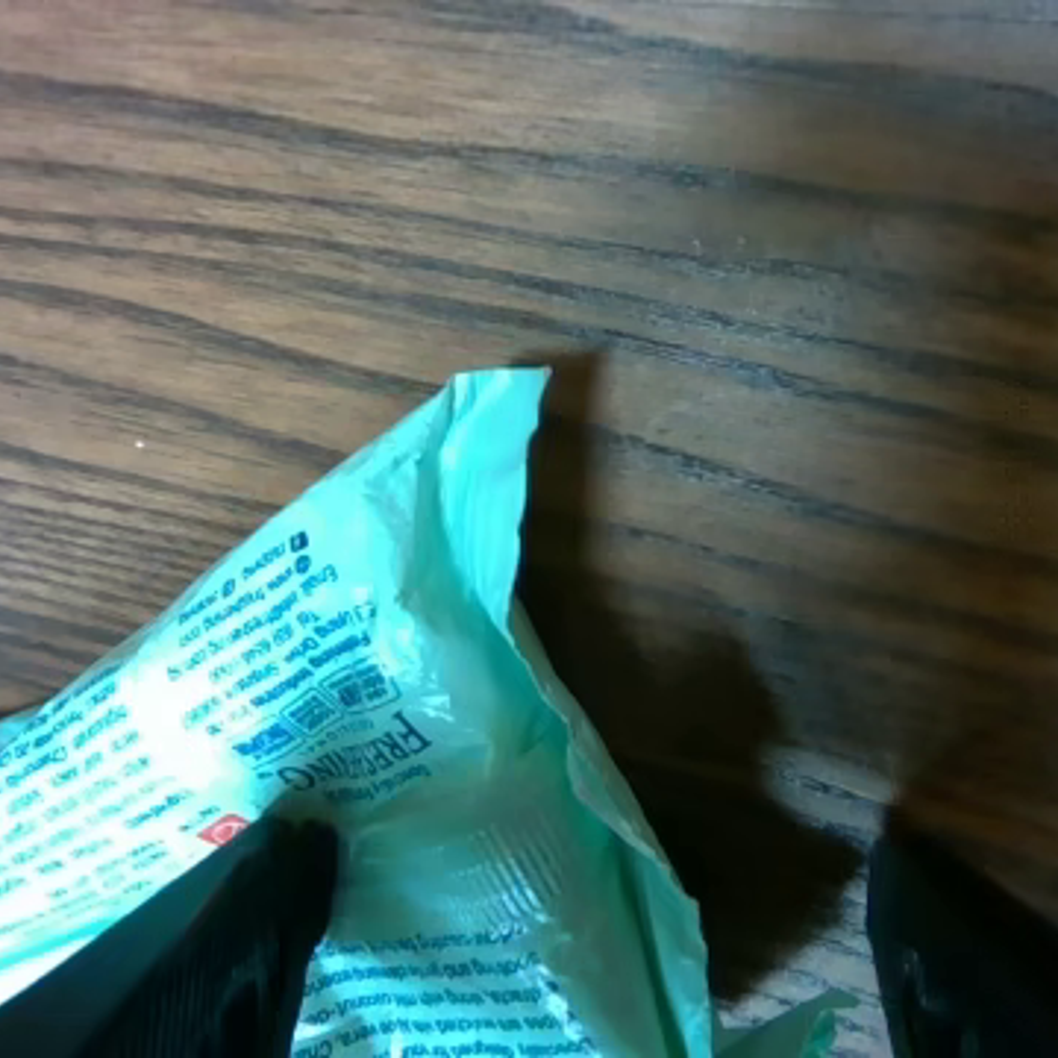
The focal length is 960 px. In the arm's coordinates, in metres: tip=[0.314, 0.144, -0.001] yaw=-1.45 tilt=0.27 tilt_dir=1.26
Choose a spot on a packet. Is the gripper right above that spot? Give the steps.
Packet: pixel (336, 692)
Where the gripper would land: (598, 875)
Gap right in the picture ≈ -0.024 m
Gap up in the picture ≈ 0.020 m
Picture right, in the arm's axes = (cos(yaw), sin(yaw)) = (cos(-1.45), sin(-1.45)) = (0.121, -0.993)
Picture up, in the arm's axes = (-sin(yaw), cos(yaw)) = (0.993, 0.121)
Move = gap right × picture right + gap up × picture up = -0.024 × (0.121, -0.993) + 0.020 × (0.993, 0.121) = (0.017, 0.026) m
Target = tip + move = (0.314, 0.144) + (0.017, 0.026) = (0.331, 0.170) m
Distance to move = √(0.017² + 0.026²) = 0.031 m
Lined up (within 0.02 m)? 0.031 ≥ 0.02, so no
